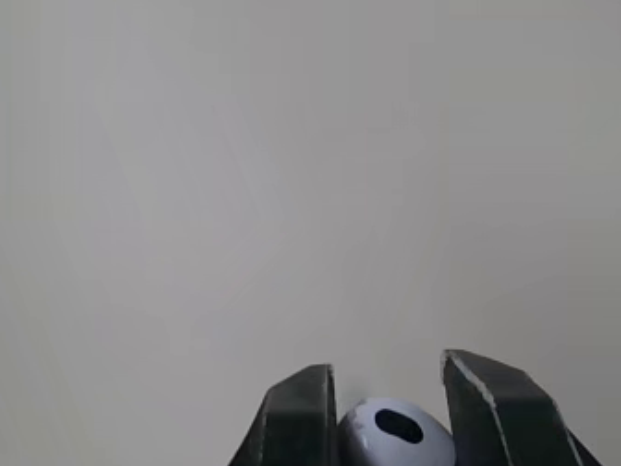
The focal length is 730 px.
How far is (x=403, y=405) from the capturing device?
89 millimetres

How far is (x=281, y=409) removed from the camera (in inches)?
3.08

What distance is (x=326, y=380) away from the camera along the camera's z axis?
8.6cm

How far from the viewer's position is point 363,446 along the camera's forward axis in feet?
0.276

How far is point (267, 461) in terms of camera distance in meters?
0.071

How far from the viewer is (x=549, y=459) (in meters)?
0.067
